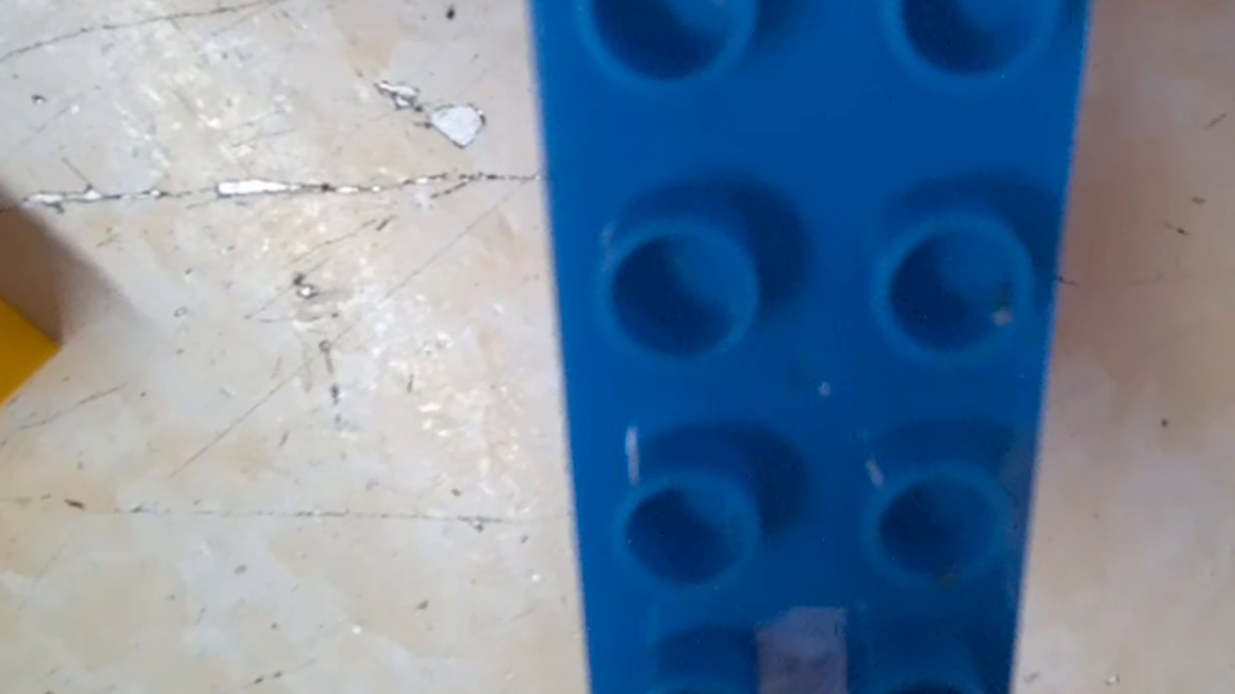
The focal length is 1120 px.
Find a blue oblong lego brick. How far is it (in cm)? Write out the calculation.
Pixel: (806, 154)
Endpoints: (558, 286), (1053, 286)
Span in the image = 1053 - 558 = 495 px
Real span ≈ 3.0 cm
Distance = focal length * real span / span in the image = 1120 * 3.0 / 495 = 6.8 cm
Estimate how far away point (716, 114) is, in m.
0.065
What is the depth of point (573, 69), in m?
0.064
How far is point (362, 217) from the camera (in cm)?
17.0
